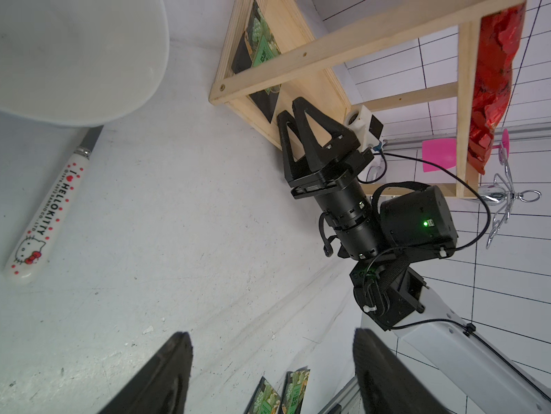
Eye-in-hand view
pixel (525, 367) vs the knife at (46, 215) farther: Pixel (525, 367).
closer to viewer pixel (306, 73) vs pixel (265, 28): Pixel (306, 73).
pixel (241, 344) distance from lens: 30.3cm.
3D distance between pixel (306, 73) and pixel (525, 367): 80.0cm.
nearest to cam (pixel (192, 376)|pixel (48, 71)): Pixel (48, 71).
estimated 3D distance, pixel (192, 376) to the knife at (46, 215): 20.2cm.
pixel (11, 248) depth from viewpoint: 13.4cm.
